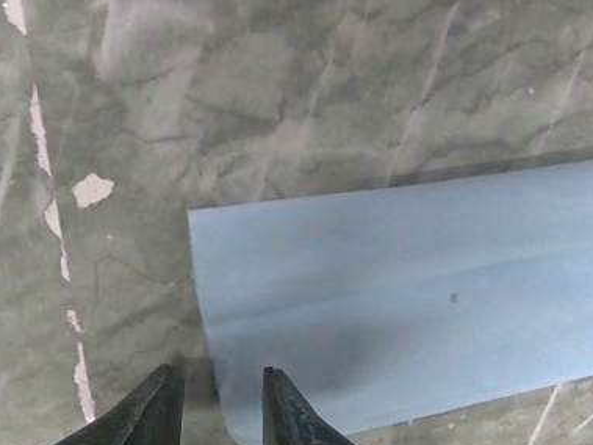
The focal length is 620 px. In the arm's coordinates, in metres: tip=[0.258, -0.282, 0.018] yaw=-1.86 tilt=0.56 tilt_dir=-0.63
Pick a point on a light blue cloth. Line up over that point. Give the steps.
Light blue cloth: at (409, 301)
Going straight down, the gripper lands at: (244, 367)
Error right in the image: about 0.044 m
Error up in the image: about 0.015 m
Image right, in the arm's axes = (cos(yaw), sin(yaw)) = (cos(-1.86), sin(-1.86)) = (-0.285, -0.958)
Image up, in the arm's axes = (-sin(yaw), cos(yaw)) = (0.958, -0.285)
Move = error right * image right + error up * image up = 0.044 * (-0.285, -0.958) + 0.015 * (0.958, -0.285) = (0.002, -0.046) m
Target = tip + move = (0.258, -0.282) + (0.002, -0.046) = (0.260, -0.328) m
Distance to move = sqrt(0.002^2 + (-0.046)^2) = 0.046 m
Already lined up (within 0.02 m)? 0.046 >= 0.02, so no
